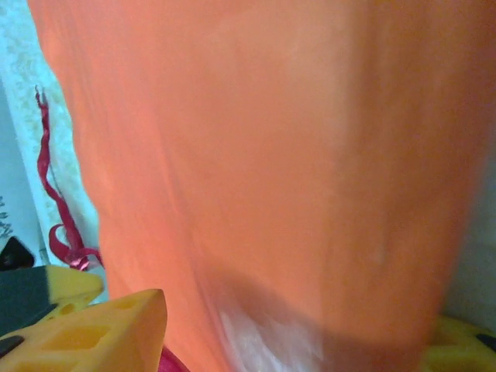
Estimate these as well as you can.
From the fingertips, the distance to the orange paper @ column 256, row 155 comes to 2 inches.
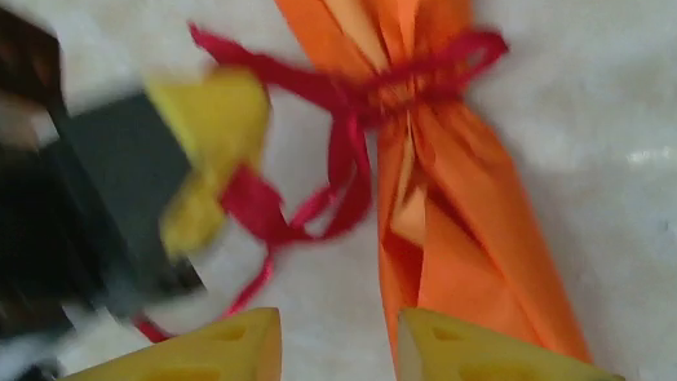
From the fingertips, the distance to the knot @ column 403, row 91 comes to 8 inches.
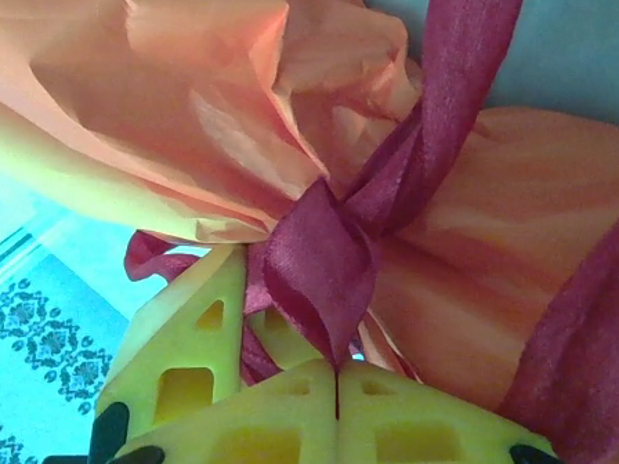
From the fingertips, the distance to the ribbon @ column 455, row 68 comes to 2 inches.
